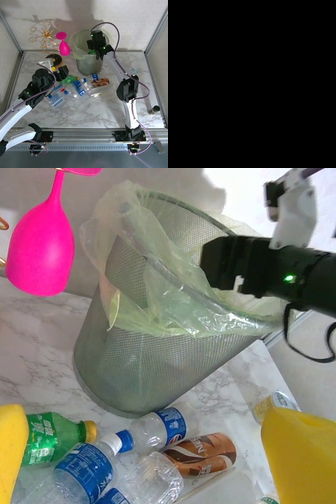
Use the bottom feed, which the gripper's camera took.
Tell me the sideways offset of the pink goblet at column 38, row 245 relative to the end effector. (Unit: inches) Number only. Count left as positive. 5.0
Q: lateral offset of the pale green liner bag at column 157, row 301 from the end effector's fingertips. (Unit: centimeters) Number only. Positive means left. -1.1
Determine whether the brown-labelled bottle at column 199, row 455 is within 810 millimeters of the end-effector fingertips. Yes
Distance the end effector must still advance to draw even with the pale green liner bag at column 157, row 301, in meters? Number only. 0.183
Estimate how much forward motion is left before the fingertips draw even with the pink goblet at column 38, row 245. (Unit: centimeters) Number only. 25.6
